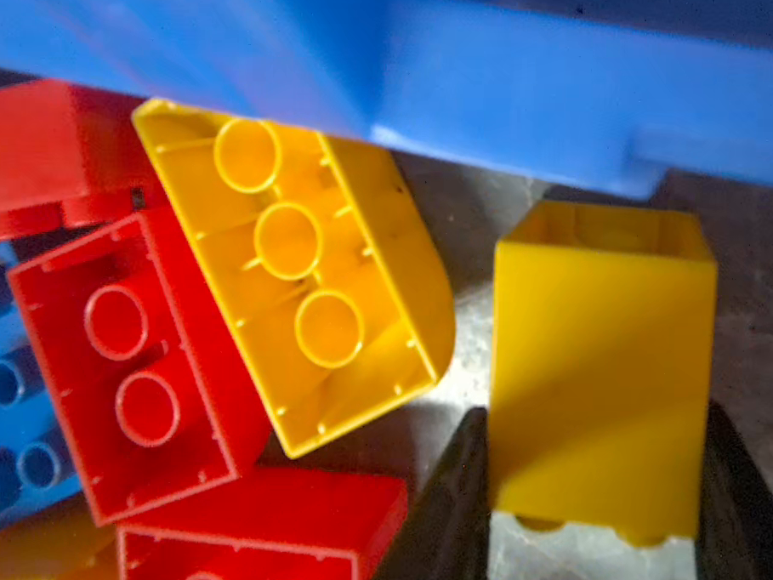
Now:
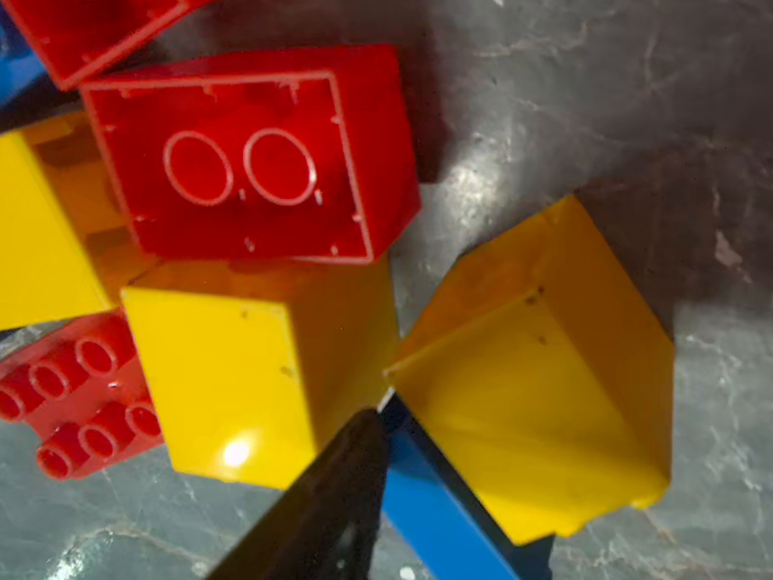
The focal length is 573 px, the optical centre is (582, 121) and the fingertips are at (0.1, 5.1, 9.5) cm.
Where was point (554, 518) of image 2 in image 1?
out of view
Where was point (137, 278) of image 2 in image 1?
out of view
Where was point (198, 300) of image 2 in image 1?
out of view
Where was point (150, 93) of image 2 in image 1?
[181, 542]
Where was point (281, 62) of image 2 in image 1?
[312, 536]
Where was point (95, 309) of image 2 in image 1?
out of view
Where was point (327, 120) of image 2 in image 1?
out of view
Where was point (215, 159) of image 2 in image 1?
out of view
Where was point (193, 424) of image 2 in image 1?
out of view
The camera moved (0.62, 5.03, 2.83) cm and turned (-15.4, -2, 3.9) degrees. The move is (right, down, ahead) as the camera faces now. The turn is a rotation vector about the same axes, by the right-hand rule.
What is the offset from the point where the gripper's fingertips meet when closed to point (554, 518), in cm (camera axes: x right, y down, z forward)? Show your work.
Match in image 1: out of view, so can't triangulate
Estimated depth ≈ 9.7 cm
Right of the camera ≈ -0.5 cm
Down from the camera ≈ 6.3 cm
From the fingertips = (right, down, depth) - fingertips = (-0.5, 6.3, 9.7) - (0.1, 5.1, 9.5) = (-0.6, 1.2, 0.2) cm
Between the fingers? maybe
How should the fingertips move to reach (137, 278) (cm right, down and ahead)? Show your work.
Match in image 1: out of view, so can't triangulate
Estimated depth ≈ 9.9 cm
Right of the camera ≈ -7.8 cm
Down from the camera ≈ 2.5 cm
From the fingertips = (right, down, depth) - fingertips = (-7.8, 2.5, 9.9) - (0.1, 5.1, 9.5) = (-7.9, -2.6, 0.4) cm
Between the fingers? no
